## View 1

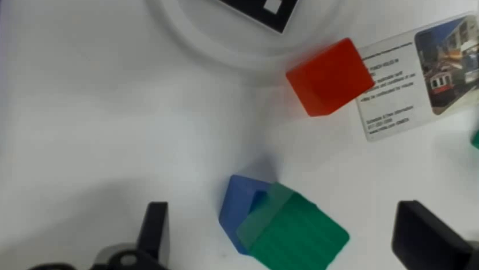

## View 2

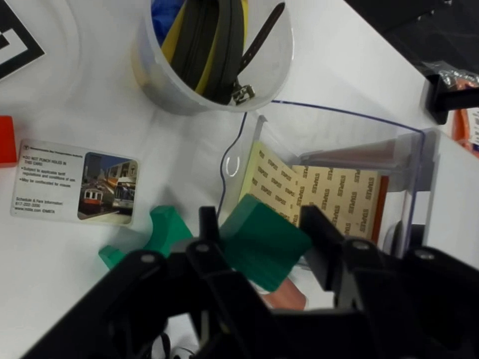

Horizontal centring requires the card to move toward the right.
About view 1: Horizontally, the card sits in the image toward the right.
